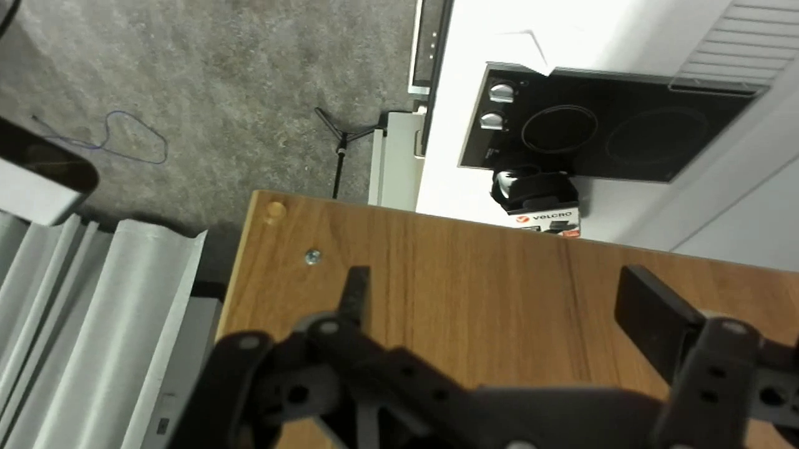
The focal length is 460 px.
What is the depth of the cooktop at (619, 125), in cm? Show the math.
Actual size ≈ 47.5 cm
Edges: (474, 114), (718, 134)
Size in pixels = sqrt((718 - 474)^2 + (134 - 114)^2) = 245 px
Depth = focal length * actual size / size in pixels = 460 * 47.5 / 245 = 89.2 cm
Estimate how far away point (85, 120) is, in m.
2.104
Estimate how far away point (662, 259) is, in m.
0.288
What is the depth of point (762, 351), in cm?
11.1
